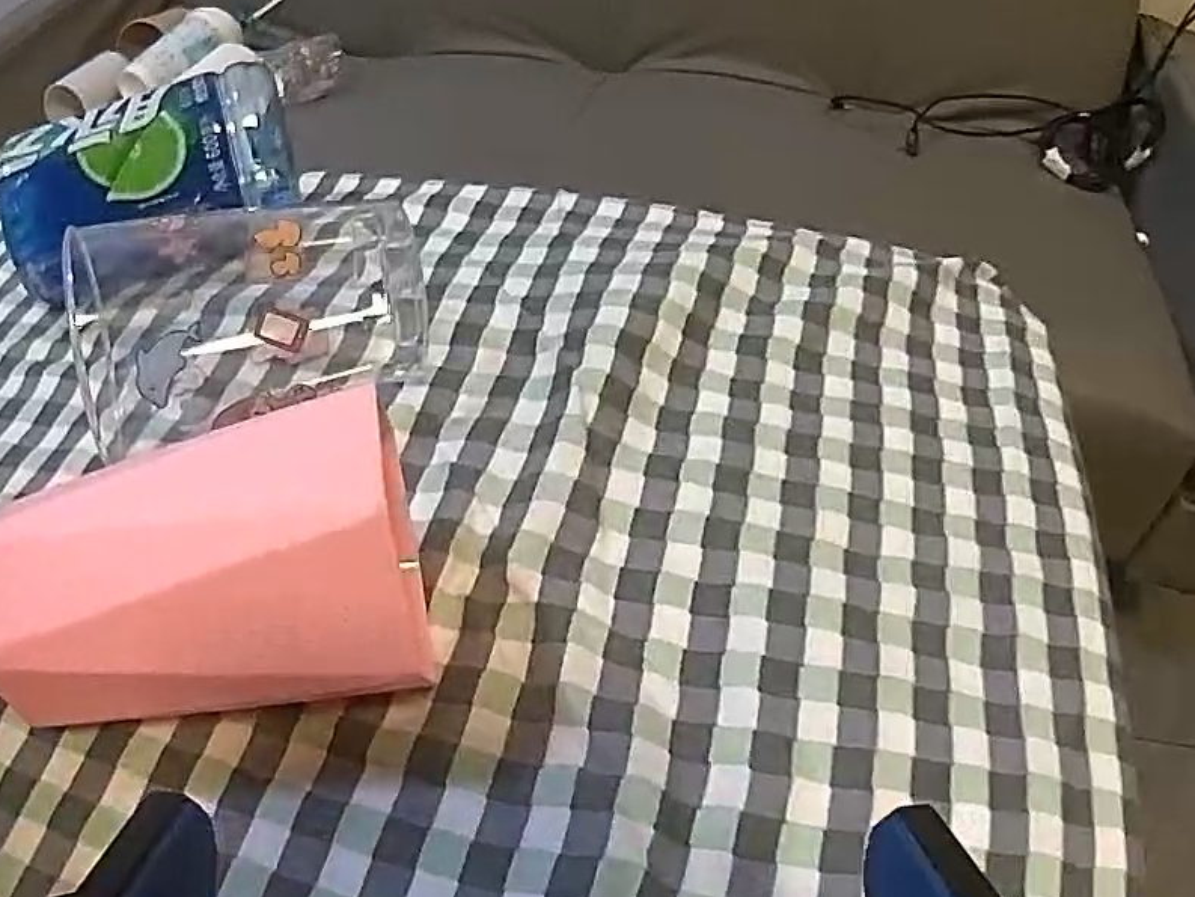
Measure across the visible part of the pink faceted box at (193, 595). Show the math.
Physical size ≈ 5.4 cm
Edge pixels: (164, 446), (216, 710)
Apparent size = √((216 − 164)² + (710 − 446)²) = 269 px
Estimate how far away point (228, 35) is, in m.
0.914
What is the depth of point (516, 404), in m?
0.264
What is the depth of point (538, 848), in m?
0.181
